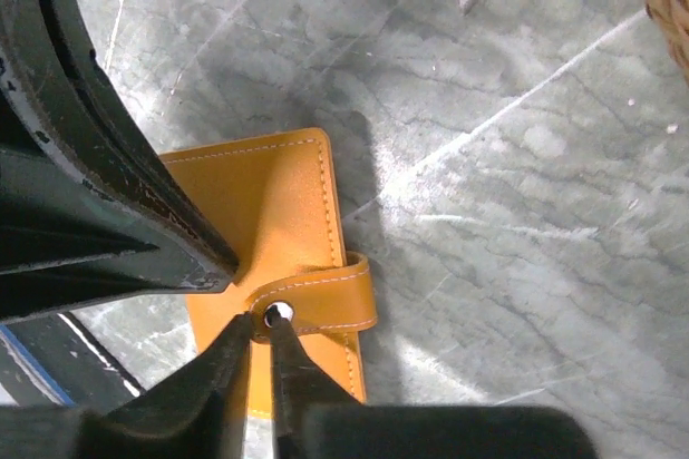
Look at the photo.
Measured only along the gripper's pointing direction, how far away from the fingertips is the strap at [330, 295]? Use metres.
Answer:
0.008 m
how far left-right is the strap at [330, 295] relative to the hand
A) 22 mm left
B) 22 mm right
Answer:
B) 22 mm right
